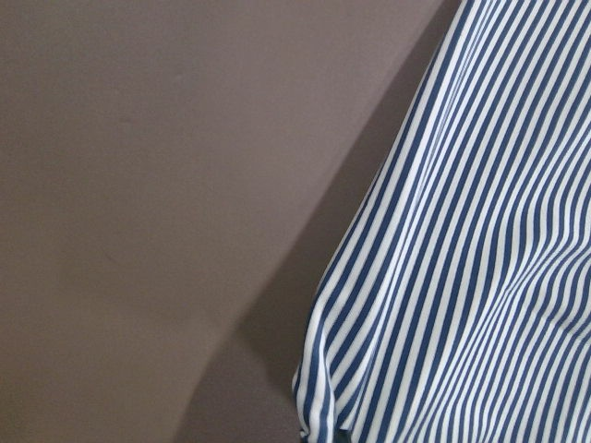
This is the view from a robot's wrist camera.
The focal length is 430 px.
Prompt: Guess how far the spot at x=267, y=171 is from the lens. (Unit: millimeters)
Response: About 211 millimeters.

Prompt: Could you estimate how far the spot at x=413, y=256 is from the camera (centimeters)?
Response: About 21.3 centimeters.

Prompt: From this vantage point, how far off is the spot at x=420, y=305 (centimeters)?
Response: About 21.2 centimeters.

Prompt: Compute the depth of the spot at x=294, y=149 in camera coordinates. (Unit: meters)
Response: About 0.213 meters.

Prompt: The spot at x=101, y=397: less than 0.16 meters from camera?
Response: No.

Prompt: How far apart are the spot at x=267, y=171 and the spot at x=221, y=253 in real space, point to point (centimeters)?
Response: About 4.6 centimeters.

